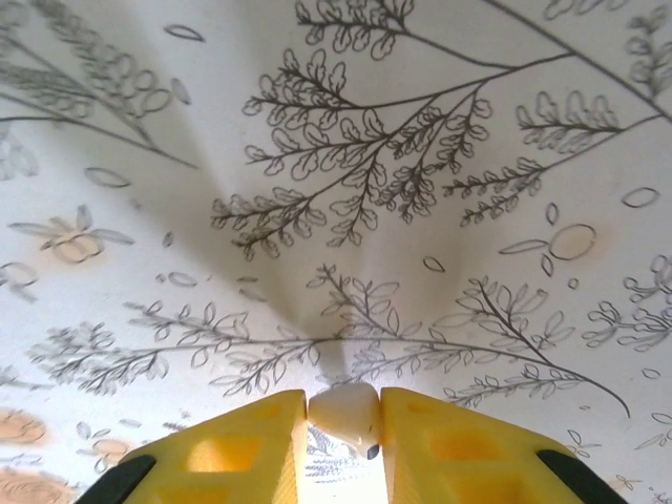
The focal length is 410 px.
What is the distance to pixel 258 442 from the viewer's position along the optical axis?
69 mm

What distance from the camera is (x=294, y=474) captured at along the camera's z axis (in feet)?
0.24

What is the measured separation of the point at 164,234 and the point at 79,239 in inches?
0.61

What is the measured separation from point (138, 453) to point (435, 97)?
0.238 ft

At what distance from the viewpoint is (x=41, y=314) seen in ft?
0.28

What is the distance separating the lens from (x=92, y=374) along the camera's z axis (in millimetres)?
97

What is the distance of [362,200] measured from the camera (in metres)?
0.07

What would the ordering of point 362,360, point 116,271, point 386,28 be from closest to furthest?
point 386,28 → point 116,271 → point 362,360

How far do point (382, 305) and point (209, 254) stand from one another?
0.04 metres

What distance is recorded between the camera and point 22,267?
7.7 cm

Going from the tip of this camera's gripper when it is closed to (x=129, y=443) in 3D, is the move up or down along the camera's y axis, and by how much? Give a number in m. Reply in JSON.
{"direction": "down", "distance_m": 0.019}

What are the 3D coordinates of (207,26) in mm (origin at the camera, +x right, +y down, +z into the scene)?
(-18, -31, 55)

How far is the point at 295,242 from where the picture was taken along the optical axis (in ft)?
0.25

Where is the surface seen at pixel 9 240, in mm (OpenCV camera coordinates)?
(-60, -2, 73)

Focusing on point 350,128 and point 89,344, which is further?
point 89,344

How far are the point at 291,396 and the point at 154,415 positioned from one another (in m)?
0.05

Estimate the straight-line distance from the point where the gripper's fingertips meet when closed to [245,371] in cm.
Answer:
2.5

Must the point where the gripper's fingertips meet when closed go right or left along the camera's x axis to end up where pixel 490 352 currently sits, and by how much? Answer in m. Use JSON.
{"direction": "right", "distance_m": 0.036}

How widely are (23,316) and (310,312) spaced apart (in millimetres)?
60

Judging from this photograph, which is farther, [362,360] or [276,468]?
[362,360]

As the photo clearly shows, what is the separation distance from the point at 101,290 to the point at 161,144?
0.04 m

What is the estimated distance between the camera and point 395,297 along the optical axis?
0.09 meters

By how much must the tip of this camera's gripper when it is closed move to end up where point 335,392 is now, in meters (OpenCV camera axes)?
(-0.002, -0.002, 0.005)

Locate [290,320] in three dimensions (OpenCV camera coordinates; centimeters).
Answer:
(-1.1, 1.5, 9.0)

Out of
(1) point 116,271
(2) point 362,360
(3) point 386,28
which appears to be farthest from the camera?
(2) point 362,360

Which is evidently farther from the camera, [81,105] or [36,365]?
[36,365]

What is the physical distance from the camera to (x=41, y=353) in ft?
0.30
